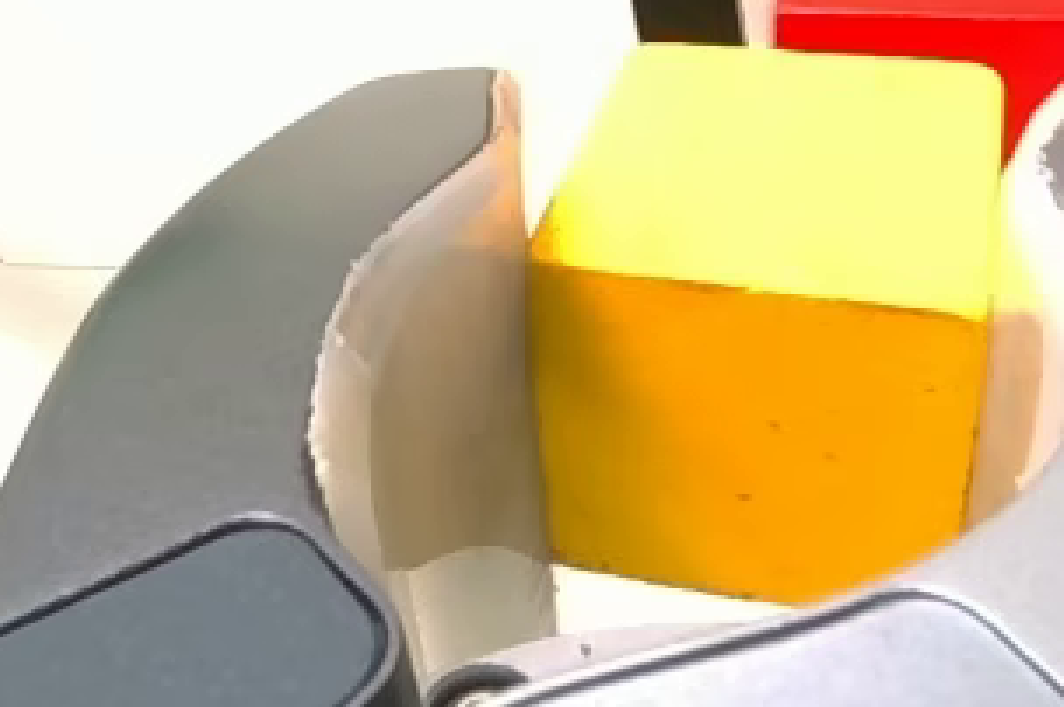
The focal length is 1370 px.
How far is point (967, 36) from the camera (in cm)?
16.6
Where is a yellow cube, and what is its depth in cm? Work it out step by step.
Position in the image: (761, 246)
Edges: (531, 309), (981, 339)
Apparent span = √((981 − 531)² + (339 − 309)²) = 451 px
Actual span ≈ 3.6 cm
Depth = focal length × actual span ÷ apparent span = 1370 × 3.6 ÷ 451 = 10.9 cm
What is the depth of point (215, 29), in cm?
25.3
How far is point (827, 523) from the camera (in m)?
0.115
